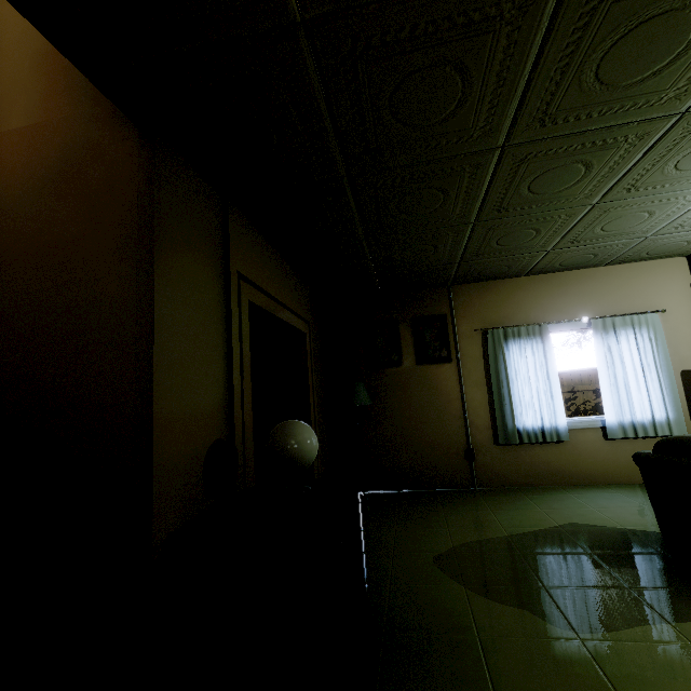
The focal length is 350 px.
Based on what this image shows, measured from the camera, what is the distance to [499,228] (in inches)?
130

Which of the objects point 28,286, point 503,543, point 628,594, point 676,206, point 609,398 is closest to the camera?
point 28,286

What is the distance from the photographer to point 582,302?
466 cm

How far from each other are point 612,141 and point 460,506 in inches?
141

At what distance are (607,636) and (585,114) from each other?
9.26 feet

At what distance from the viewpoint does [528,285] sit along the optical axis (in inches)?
190

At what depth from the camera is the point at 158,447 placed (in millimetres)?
1602

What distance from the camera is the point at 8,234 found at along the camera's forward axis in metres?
1.90

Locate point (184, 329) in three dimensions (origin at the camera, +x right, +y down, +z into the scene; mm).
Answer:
(-878, -85, 1880)

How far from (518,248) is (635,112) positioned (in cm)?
189

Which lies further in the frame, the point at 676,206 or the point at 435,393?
the point at 435,393

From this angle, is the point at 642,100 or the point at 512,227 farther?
the point at 512,227

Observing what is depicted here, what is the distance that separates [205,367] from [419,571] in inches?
84.3

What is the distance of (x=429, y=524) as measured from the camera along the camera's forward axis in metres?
3.48

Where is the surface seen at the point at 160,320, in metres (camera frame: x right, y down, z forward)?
(-0.91, -0.13, 1.70)

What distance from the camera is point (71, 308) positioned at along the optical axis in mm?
1758

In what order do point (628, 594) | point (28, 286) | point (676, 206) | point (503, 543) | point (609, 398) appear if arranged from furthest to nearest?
point (609, 398) → point (676, 206) → point (503, 543) → point (628, 594) → point (28, 286)

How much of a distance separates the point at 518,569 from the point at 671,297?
4218mm

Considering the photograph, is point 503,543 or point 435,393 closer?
point 503,543

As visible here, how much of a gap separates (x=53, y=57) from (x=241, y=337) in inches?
76.4

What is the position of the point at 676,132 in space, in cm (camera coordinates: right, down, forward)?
(208, -134, 217)

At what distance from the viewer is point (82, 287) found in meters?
1.76

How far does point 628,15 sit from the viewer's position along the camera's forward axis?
1.45 m
